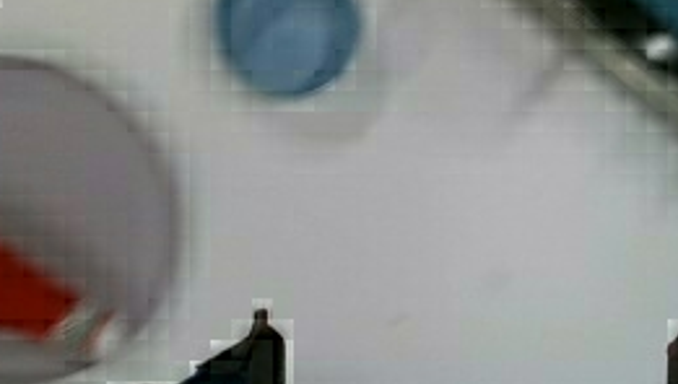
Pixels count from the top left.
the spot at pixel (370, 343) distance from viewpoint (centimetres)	59.7
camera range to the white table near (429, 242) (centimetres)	60.4
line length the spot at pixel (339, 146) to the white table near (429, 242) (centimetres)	10.0
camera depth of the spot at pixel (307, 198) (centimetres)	59.4
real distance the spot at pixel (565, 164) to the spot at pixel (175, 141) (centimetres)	29.0
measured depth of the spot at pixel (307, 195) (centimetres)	59.4
